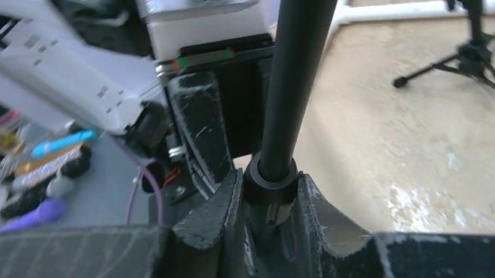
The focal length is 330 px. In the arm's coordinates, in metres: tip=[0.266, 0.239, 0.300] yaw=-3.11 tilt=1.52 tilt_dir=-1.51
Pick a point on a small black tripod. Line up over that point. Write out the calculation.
Small black tripod: pixel (474, 50)
Spot straight below the gripper: below the image
Gap right in the image ≈ 0.162 m
Gap up in the image ≈ 0.236 m
Image right, in the arm's axes = (cos(yaw), sin(yaw)) = (cos(-3.11), sin(-3.11)) = (-1.000, -0.032)
Image up, in the arm's axes = (-sin(yaw), cos(yaw)) = (0.032, -1.000)
Move = gap right * image right + gap up * image up = 0.162 * (-1.000, -0.032) + 0.236 * (0.032, -1.000) = (-0.154, -0.241) m
New position = tip + move = (0.266, 0.239) + (-0.154, -0.241) = (0.112, -0.002) m
Distance to move = sqrt((-0.154)^2 + (-0.241)^2) = 0.286 m
Lined up already (within 0.02 m)? 0.286 >= 0.02, so no
